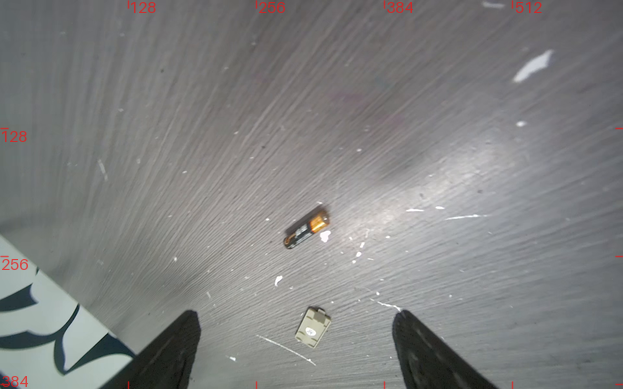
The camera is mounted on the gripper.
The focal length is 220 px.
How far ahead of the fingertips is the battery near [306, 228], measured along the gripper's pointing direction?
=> 78mm
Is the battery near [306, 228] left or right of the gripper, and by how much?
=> 8mm right
